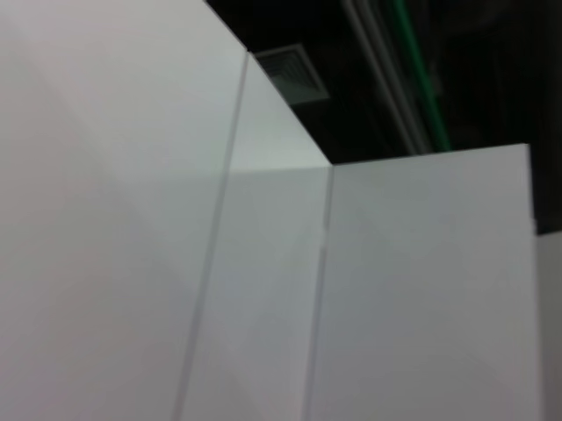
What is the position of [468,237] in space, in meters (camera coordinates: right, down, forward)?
(0.340, 0.043, 0.946)

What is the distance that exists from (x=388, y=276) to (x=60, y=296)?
62.3cm

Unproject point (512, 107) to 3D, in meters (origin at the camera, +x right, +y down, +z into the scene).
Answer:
(1.216, -0.542, 2.769)

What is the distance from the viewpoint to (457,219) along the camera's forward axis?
0.968 metres

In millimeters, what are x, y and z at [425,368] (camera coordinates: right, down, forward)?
(248, 258, 888)

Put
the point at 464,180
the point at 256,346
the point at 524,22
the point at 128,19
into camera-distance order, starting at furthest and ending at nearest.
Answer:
1. the point at 524,22
2. the point at 464,180
3. the point at 256,346
4. the point at 128,19

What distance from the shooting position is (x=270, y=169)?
0.874 m

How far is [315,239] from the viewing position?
1.010 metres

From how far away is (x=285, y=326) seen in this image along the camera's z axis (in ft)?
2.877

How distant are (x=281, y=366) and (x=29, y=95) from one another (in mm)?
558

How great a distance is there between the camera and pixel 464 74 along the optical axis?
2666 mm

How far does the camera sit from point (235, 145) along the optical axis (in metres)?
0.784

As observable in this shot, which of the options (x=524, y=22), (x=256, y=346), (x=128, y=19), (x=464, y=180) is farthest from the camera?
(x=524, y=22)

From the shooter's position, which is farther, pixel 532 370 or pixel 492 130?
pixel 492 130

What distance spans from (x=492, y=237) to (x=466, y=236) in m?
0.041

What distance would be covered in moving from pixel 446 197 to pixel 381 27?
157.4 centimetres

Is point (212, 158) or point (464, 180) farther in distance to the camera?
point (464, 180)

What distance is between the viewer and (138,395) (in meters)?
0.577

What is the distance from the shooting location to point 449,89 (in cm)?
274.2

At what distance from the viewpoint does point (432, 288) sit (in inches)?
36.78

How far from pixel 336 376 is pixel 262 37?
6.348ft

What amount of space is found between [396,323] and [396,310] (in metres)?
0.023

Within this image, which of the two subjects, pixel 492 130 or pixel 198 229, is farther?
pixel 492 130
